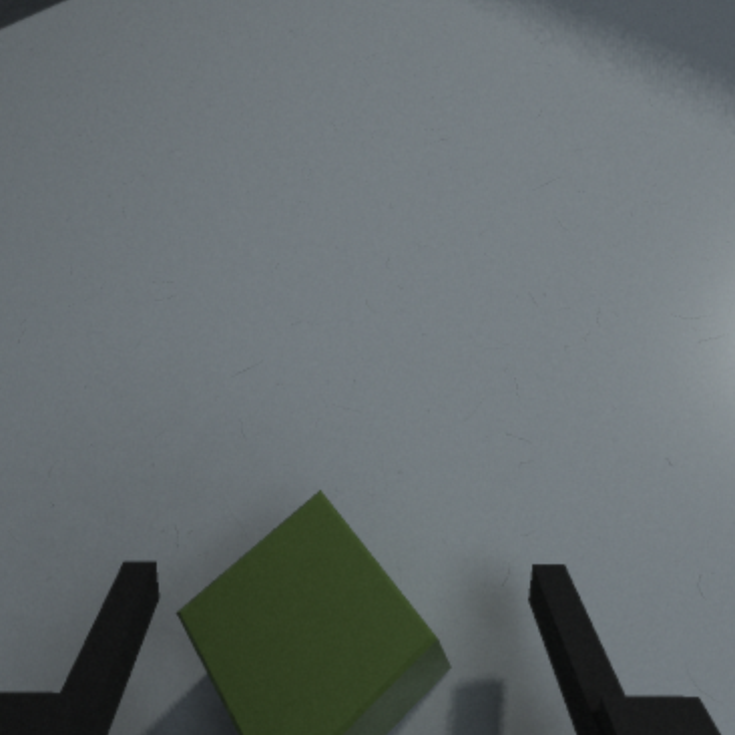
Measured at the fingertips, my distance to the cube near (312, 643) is 1.8 centimeters.
